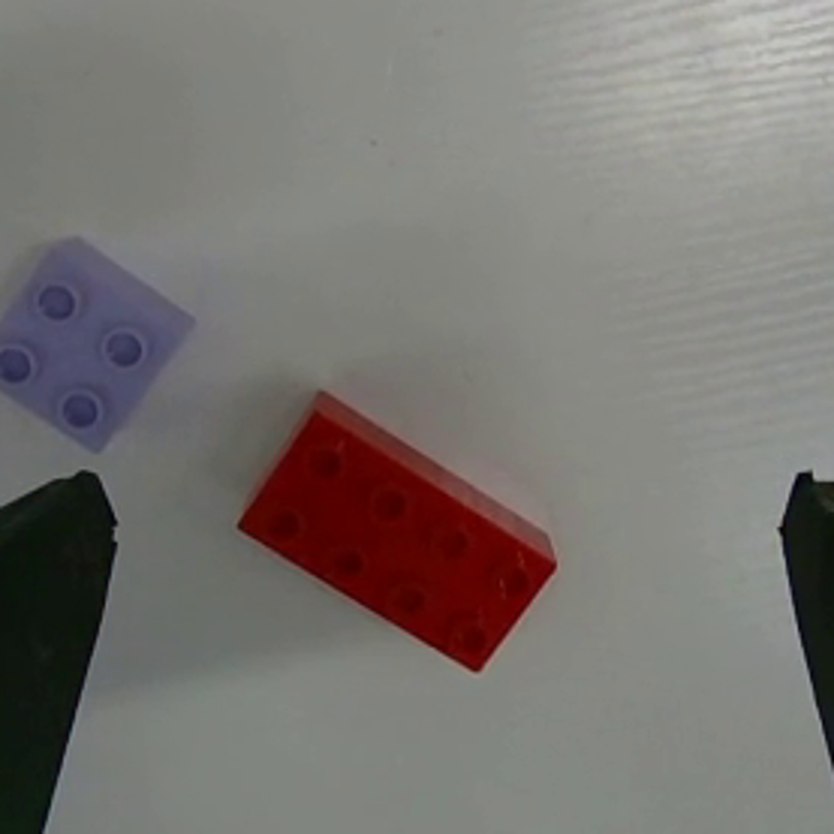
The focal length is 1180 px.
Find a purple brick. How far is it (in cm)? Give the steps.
Position in the image: (85, 335)
Opposite edges: (34, 411), (129, 275)
Size in pixels = sqrt((129 - 34)^2 + (411 - 275)^2) = 166 px
Real size ≈ 3.4 cm
Distance = focal length * real size / size in pixels = 1180 * 3.4 / 166 = 24.2 cm
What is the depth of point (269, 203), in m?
0.256
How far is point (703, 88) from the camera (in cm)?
25.7
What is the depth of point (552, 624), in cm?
28.2
